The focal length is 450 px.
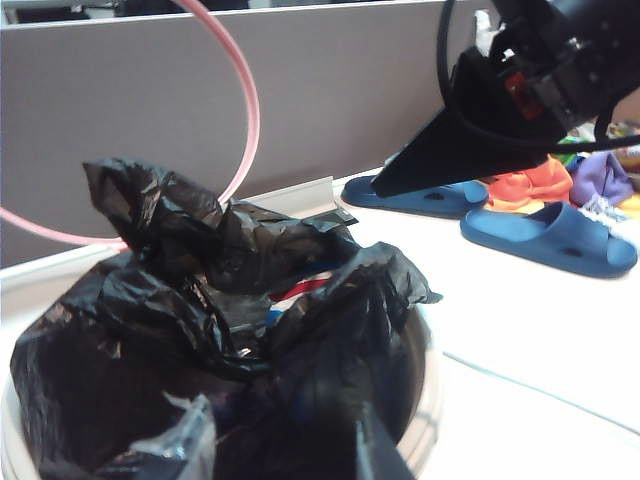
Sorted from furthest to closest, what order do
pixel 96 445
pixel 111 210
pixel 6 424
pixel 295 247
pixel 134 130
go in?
pixel 134 130, pixel 295 247, pixel 111 210, pixel 6 424, pixel 96 445

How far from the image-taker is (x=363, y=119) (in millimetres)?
896

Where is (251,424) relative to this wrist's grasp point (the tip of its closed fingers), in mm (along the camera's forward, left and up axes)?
(98, 23, -40)

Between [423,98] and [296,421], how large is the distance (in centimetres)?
87.3

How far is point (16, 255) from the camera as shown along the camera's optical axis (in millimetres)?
679

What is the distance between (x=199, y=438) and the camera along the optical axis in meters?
0.08

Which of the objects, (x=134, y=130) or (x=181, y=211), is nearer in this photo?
(x=181, y=211)

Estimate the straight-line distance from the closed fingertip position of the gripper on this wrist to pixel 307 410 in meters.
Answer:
0.11

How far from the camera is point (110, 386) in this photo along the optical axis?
185mm

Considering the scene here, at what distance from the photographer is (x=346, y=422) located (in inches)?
8.23

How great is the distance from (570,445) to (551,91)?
0.45 meters

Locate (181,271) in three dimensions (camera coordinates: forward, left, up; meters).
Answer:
(0.253, 0.082, -0.017)

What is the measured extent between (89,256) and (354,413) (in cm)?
67.8

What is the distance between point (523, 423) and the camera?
1.710ft

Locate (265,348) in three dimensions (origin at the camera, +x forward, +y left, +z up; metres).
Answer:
(0.186, 0.026, -0.044)

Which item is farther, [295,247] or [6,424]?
[295,247]

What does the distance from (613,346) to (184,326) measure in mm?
629

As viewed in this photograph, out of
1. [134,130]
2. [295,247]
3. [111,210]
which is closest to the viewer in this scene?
[111,210]

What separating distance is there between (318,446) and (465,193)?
0.72 meters

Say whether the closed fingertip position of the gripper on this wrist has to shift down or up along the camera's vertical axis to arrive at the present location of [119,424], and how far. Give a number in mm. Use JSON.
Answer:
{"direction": "down", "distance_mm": 36}

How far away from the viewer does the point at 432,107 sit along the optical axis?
0.98 m

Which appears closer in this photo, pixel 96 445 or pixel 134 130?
pixel 96 445

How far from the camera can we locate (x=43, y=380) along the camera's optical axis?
190 mm

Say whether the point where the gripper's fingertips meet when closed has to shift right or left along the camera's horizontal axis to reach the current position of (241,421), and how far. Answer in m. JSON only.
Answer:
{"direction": "left", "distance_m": 0.028}

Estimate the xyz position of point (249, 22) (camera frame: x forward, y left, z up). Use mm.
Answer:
(682, 118, 327)

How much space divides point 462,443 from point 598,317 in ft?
1.04

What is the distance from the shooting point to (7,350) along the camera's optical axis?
595 millimetres
